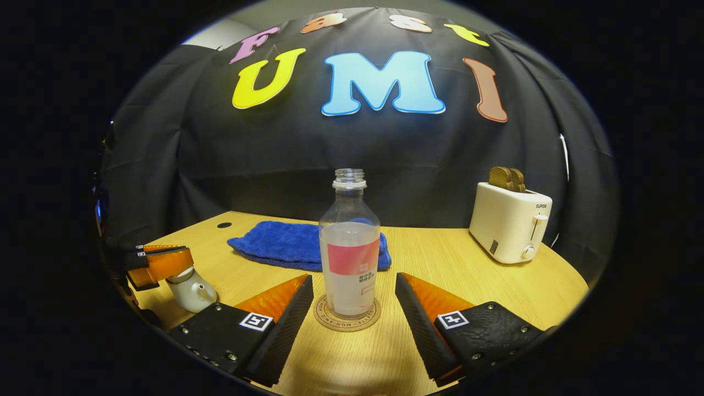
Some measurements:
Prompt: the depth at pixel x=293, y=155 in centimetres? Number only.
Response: 50.9

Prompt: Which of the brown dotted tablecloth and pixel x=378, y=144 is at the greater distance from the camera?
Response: not in the image

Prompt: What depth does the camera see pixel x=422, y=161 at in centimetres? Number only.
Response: 44.3

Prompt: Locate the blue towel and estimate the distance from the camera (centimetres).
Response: x=275, y=245, 32.8 centimeters

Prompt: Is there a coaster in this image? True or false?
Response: true

